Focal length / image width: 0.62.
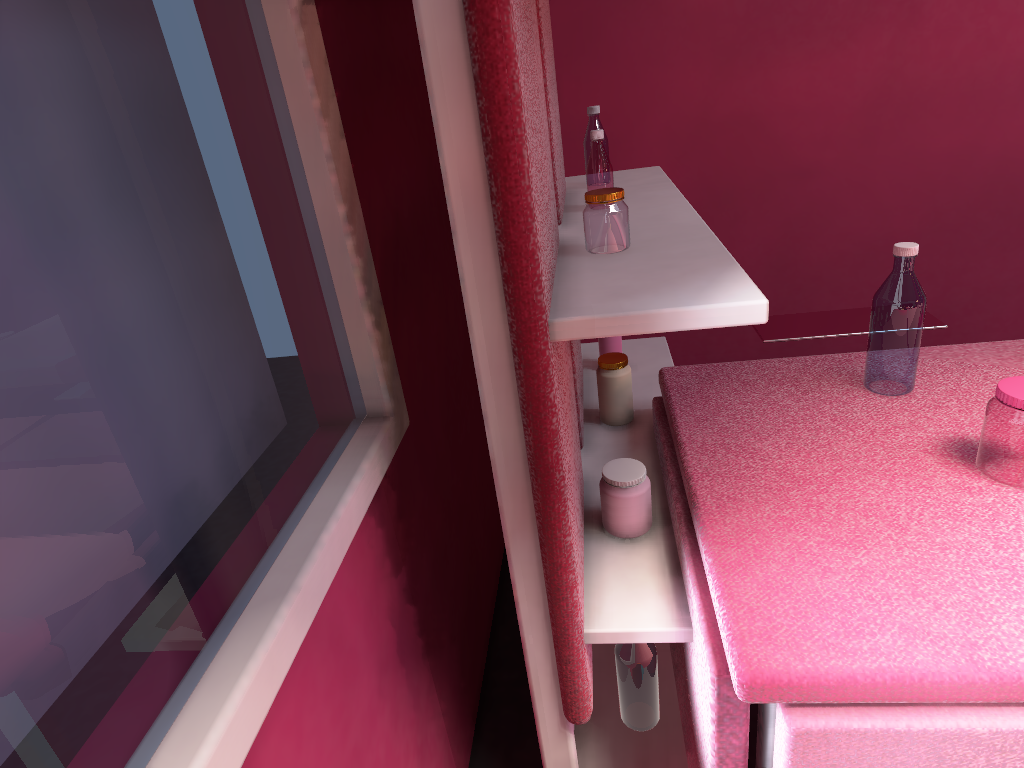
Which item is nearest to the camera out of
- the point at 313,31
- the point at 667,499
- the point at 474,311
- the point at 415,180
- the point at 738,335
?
the point at 474,311

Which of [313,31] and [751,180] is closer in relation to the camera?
[313,31]

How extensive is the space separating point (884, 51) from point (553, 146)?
140.1cm

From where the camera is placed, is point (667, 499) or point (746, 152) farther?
point (746, 152)

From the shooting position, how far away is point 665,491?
4.124 feet

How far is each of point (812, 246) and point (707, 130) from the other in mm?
540

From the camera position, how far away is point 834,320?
1554 mm

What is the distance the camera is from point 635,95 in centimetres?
204.4

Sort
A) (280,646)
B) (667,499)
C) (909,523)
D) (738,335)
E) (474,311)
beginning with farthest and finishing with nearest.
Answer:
(738,335) → (667,499) → (909,523) → (474,311) → (280,646)

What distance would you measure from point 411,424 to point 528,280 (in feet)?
1.992

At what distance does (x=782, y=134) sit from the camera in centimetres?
205.1

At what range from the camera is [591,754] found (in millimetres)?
1401

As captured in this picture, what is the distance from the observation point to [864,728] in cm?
70.2

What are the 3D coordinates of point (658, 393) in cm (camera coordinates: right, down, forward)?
(37.1, 2.4, 163.0)

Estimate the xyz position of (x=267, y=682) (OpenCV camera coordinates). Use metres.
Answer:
(-0.230, 0.281, 0.606)

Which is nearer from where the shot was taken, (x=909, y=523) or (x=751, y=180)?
(x=909, y=523)

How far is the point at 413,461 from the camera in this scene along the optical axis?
1250 millimetres

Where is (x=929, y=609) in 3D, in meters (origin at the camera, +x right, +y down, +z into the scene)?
(0.496, 0.268, 0.765)

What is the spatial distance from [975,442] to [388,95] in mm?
1221

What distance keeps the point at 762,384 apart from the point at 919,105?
130.6 centimetres

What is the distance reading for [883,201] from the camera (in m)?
2.108

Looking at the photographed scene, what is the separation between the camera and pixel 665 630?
0.954m

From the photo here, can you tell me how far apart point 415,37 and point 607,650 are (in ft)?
5.166
